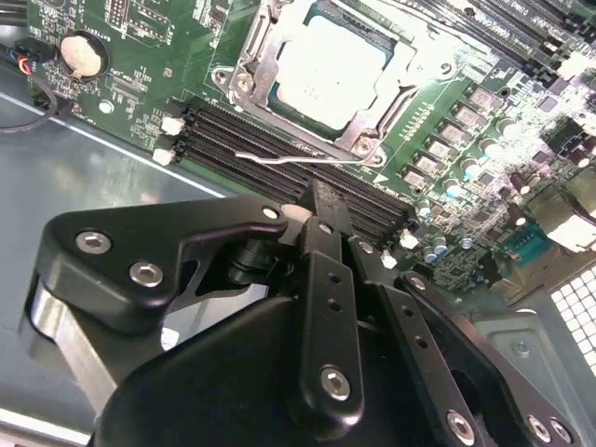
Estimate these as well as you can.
Prompt: Is the spot at pixel (575, 233) at a shallower depth than the spot at pixel (45, 258)?
Options: No | Yes
Response: No

Prompt: Is the spot at pixel (521, 215) at a shallower depth than the spot at pixel (311, 190)?
Options: No | Yes
Response: No

Prompt: Is the spot at pixel (109, 54) at a shallower depth than the spot at pixel (176, 182)?
Options: No | Yes
Response: Yes

Prompt: Where along the depth axis is the spot at pixel (548, 211), counting from the camera?
Options: 28 centimetres | 20 centimetres
Response: 20 centimetres

Prompt: Could you tell me how far apart the spot at pixel (45, 258) and the spot at pixel (548, 211) really are?
Options: 16 centimetres | 12 centimetres | 8 centimetres | 23 centimetres
Response: 23 centimetres

